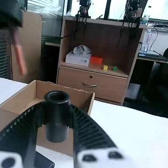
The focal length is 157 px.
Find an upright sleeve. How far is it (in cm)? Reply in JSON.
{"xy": [56, 120], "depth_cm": 11.6}
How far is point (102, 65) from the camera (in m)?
1.286
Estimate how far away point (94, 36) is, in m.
1.365
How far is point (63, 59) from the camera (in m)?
1.302
